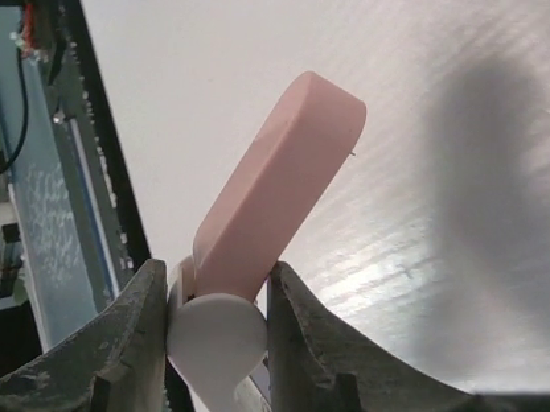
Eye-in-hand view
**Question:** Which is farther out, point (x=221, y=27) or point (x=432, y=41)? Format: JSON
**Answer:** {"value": "point (x=221, y=27)"}

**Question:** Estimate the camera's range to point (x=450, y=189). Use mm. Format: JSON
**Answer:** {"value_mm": 144}

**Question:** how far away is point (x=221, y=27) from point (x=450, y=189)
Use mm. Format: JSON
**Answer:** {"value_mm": 125}

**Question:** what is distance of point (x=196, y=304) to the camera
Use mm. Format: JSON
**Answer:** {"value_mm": 132}

